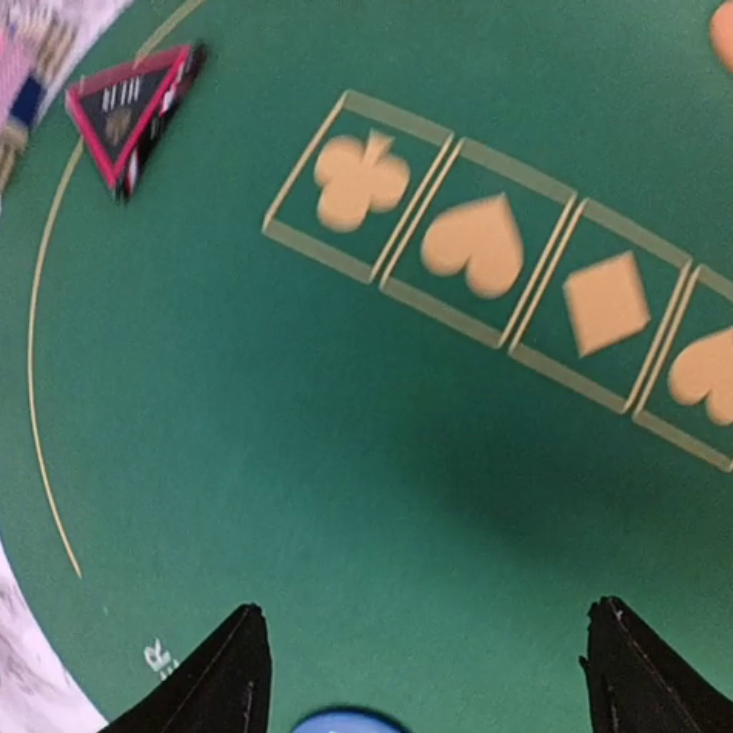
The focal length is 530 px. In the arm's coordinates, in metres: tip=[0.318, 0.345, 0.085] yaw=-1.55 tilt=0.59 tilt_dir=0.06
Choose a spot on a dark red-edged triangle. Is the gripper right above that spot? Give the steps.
Dark red-edged triangle: at (114, 107)
Where the gripper would land: (434, 560)
Offset right in the image ≈ -0.120 m
Offset up in the image ≈ 0.161 m
Image right, in the arm's axes = (cos(yaw), sin(yaw)) = (cos(-1.55), sin(-1.55)) = (0.021, -1.000)
Image up, in the arm's axes = (-sin(yaw), cos(yaw)) = (1.000, 0.021)
Move = offset right · image right + offset up · image up = -0.120 · (0.021, -1.000) + 0.161 · (1.000, 0.021) = (0.158, 0.123) m
Target = tip + move = (0.318, 0.345) + (0.158, 0.123) = (0.476, 0.468) m
Distance to move = √(0.158² + 0.123²) = 0.200 m
Lined up (within 0.02 m)? 0.200 ≥ 0.02, so no
